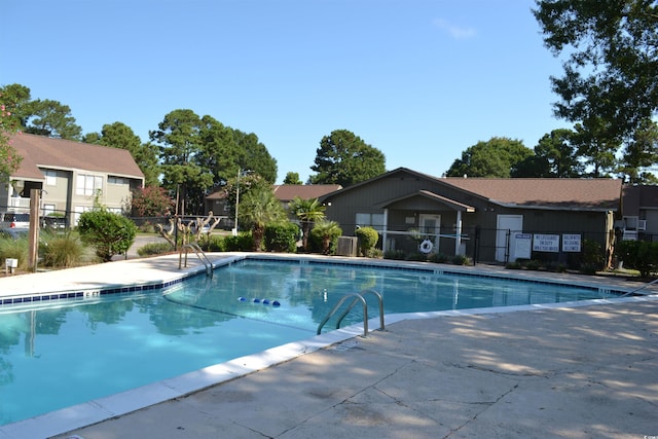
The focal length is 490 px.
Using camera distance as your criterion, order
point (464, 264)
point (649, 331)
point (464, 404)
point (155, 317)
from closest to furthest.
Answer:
point (464, 404)
point (649, 331)
point (155, 317)
point (464, 264)

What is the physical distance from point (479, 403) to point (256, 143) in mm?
65642

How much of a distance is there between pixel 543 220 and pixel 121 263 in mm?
16242

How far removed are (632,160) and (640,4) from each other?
6.55 metres

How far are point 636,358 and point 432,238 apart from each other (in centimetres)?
1656

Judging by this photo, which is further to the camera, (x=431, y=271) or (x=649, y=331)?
(x=431, y=271)

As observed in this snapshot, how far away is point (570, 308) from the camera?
362 inches

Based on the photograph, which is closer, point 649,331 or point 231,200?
point 649,331

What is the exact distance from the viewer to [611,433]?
138 inches

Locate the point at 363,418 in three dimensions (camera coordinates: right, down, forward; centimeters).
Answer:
(26, 148, 362)

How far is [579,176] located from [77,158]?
42103 mm

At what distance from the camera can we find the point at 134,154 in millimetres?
50000

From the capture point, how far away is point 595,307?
30.8 ft

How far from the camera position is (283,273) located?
53.3 ft

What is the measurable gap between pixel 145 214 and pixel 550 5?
32.5 metres

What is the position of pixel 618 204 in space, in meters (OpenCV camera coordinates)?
(11.73, -0.63, 19.80)

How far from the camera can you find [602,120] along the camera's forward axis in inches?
688

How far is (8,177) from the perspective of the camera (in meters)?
14.7

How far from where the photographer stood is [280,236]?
70.6 feet

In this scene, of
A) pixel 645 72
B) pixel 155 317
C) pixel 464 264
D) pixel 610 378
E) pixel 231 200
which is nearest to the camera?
pixel 610 378

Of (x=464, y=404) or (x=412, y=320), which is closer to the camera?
(x=464, y=404)

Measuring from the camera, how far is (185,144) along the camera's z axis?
168 feet

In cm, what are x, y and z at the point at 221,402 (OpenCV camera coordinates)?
(-85, 145, 386)
